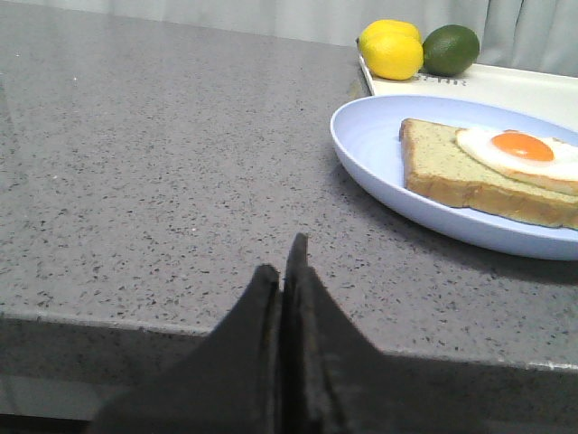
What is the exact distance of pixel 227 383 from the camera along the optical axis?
63 millimetres

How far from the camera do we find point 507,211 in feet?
0.933

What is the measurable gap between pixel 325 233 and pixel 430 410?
0.629 ft

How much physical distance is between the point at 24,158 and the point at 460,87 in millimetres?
500

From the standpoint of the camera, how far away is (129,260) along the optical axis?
0.212 m

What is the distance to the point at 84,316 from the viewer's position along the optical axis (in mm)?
181

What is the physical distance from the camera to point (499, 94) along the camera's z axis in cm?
56.9

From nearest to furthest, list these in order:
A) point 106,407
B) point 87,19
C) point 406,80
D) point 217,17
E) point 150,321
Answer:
point 106,407, point 150,321, point 406,80, point 87,19, point 217,17

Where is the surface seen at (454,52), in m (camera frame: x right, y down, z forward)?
(0.214, -0.187, 0.579)

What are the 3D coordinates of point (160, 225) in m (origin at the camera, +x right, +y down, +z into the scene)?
(-0.070, 0.016, 0.240)

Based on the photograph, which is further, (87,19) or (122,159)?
(87,19)

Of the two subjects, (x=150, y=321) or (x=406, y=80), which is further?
(x=406, y=80)

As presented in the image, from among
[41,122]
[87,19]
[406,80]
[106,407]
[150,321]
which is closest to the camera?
[106,407]

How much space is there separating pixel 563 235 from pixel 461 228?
88 millimetres

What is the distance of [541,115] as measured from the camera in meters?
0.506

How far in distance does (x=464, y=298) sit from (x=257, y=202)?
0.417 ft

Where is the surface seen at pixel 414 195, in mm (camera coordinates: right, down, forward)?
(68, -1, 240)

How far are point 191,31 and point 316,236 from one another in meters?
0.547

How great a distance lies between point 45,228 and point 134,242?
0.151ft

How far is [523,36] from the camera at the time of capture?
2.391ft

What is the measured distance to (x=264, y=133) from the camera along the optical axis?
0.371m

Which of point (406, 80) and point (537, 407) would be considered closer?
point (537, 407)

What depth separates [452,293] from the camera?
220 mm
